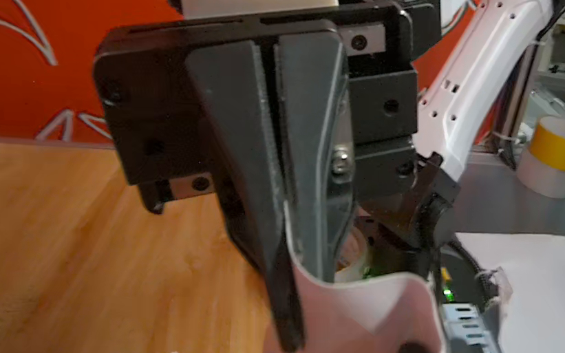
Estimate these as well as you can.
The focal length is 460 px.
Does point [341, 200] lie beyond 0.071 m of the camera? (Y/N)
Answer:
Y
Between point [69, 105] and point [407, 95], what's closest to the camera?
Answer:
point [407, 95]
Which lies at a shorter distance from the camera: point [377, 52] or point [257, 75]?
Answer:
point [257, 75]
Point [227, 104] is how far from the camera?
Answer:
~0.139 m
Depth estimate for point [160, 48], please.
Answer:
~0.157 m
